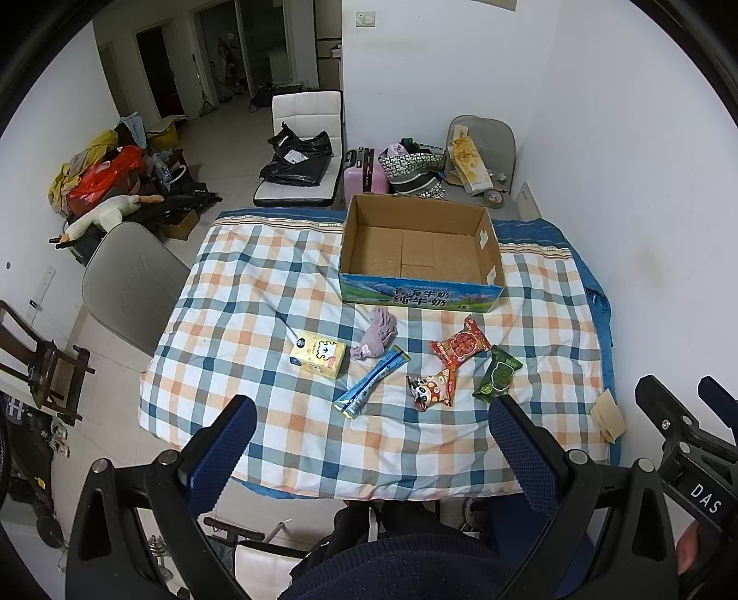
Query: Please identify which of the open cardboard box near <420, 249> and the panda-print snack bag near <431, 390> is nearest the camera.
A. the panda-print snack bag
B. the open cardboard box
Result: A.
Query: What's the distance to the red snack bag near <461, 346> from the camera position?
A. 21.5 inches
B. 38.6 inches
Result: A.
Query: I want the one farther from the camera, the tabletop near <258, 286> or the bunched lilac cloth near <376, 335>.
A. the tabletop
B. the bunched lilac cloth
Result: A.
